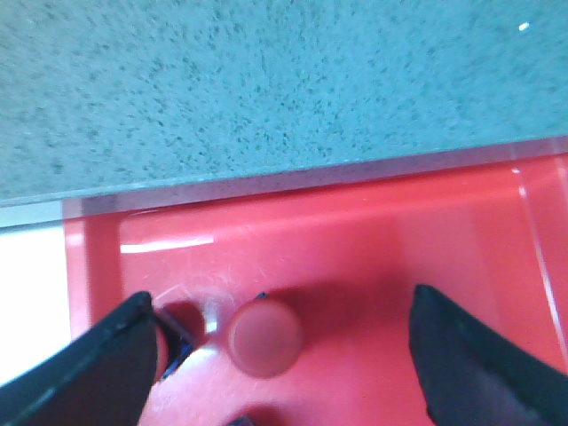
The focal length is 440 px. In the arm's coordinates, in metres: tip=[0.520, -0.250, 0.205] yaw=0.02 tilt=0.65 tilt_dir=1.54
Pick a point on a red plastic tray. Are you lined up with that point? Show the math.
Red plastic tray: pixel (343, 253)
Spot straight below the gripper: (284, 327)
Error right in the image: about 0.043 m
Error up in the image: about 0.048 m
Image right, in the arm's axes = (cos(yaw), sin(yaw)) = (cos(0.02), sin(0.02)) = (1.000, 0.020)
Image up, in the arm's axes = (-sin(yaw), cos(yaw)) = (-0.020, 1.000)
Move = error right * image right + error up * image up = 0.043 * (1.000, 0.020) + 0.048 * (-0.020, 1.000) = (0.042, 0.049) m
Target = tip + move = (0.520, -0.250) + (0.042, 0.049) = (0.562, -0.201) m
Length of the move = sqrt(0.042^2 + 0.049^2) = 0.065 m
Lined up (within 0.02 m)? 0.065 >= 0.02, so no
